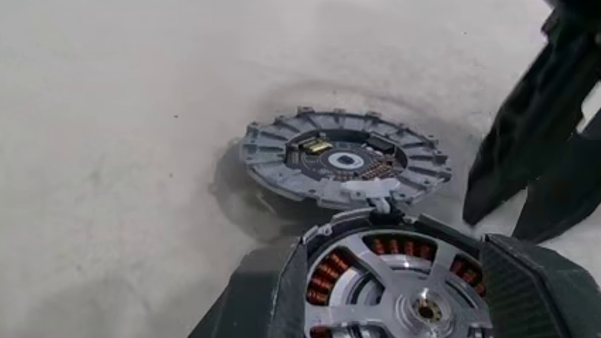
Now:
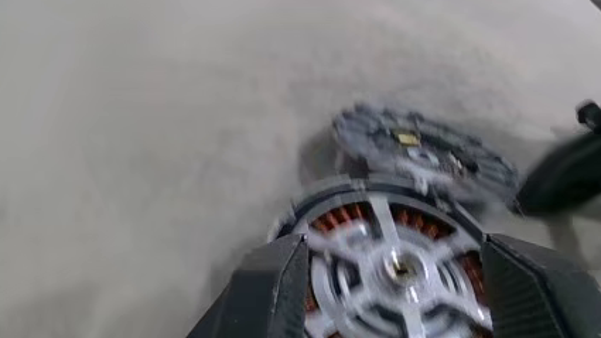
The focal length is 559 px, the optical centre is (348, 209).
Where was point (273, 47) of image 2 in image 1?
[353, 62]
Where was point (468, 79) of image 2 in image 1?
hidden
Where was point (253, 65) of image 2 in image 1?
[332, 76]
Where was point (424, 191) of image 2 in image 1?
moved
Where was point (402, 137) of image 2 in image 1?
moved
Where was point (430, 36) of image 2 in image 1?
[508, 69]
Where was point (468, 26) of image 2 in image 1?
hidden
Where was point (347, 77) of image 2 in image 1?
[422, 97]
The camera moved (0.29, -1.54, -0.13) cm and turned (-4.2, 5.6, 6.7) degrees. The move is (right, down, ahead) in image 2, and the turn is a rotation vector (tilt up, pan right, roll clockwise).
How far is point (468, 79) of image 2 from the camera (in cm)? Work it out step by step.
In image 1: hidden, so can't triangulate
Estimated depth ≈ 37.8 cm
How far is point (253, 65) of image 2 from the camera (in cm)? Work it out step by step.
In image 1: (332, 76)
Lens distortion: small
Without the rotation = (332, 76) rotated by (4.2, -5.6, -6.7) degrees = (258, 37)
Shift in y = 37 - 65 = -28 px
Pixels from centre = 37 - 209 = -172 px
Depth = (focal length × move down - pixels from centre × move ahead) / shift = (559 × (-1.54) - (-172) × (-0.13)) / (-28) = (-860.86 - 22.36) / (-28) = -883.22 / (-28) = 31.5 cm
